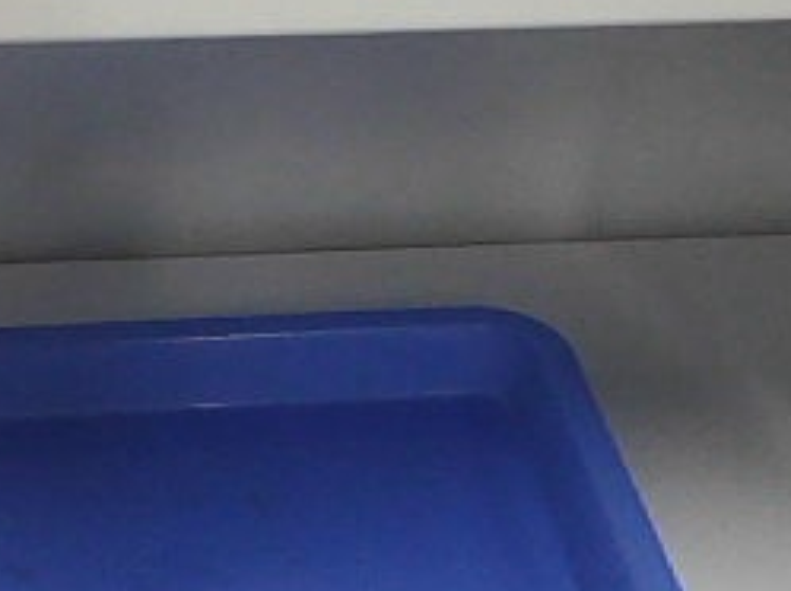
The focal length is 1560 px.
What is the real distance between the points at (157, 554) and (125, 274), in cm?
20.0
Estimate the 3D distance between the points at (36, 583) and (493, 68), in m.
0.33
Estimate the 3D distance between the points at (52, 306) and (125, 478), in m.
0.14
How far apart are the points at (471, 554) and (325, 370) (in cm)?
10.7
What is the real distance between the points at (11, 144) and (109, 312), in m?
0.10
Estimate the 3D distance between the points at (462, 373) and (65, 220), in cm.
22.2
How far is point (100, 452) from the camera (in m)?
0.62
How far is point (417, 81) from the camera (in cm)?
74.4
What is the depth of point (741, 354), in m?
0.69
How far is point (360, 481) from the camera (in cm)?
60.0
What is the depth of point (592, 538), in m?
0.55
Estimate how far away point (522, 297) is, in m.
0.72
